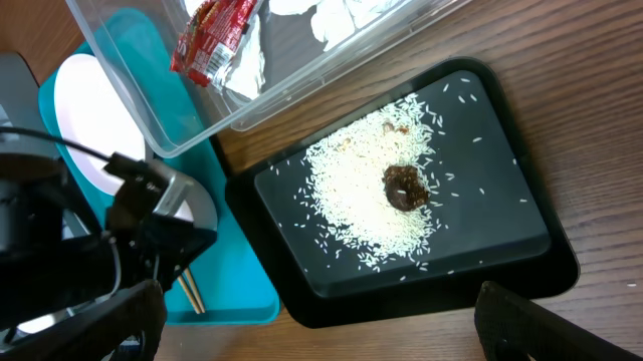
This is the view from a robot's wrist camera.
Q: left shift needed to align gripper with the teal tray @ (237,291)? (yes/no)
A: Yes.
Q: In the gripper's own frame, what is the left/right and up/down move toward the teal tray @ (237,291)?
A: 11.4 cm to the left; 25.7 cm down.
